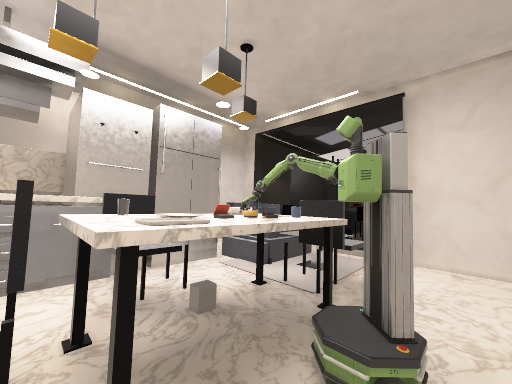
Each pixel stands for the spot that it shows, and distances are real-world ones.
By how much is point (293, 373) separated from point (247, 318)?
60.6 centimetres

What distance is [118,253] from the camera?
2.587 ft

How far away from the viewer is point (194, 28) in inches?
106.78

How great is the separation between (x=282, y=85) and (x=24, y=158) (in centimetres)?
386.9

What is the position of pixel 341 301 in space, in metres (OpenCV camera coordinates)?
(0.795, 1.018, 2.064)

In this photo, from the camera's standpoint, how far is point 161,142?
3038 mm

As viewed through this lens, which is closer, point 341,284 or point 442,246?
point 341,284

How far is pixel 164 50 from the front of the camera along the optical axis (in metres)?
3.121

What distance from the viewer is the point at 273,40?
286.8cm

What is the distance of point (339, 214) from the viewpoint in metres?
2.113

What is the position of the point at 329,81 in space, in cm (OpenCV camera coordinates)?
(124.3, -186.9, 375.5)

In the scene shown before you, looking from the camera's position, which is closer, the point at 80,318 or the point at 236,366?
the point at 236,366

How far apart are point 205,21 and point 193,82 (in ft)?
4.639

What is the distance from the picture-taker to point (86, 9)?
2.491m

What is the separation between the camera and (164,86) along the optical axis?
13.403 ft

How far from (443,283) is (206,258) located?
3.159m

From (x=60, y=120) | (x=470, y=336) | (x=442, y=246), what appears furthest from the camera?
(x=60, y=120)

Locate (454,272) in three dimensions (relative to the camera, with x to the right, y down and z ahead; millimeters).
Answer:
(2809, 1139, 3142)

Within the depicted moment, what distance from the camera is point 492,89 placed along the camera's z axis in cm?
300.2

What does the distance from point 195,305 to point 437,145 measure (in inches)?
155.55

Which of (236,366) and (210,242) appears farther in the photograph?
(210,242)

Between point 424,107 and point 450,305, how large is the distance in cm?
292.8

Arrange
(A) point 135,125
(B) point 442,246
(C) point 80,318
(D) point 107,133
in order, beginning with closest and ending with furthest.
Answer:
(C) point 80,318, (D) point 107,133, (A) point 135,125, (B) point 442,246
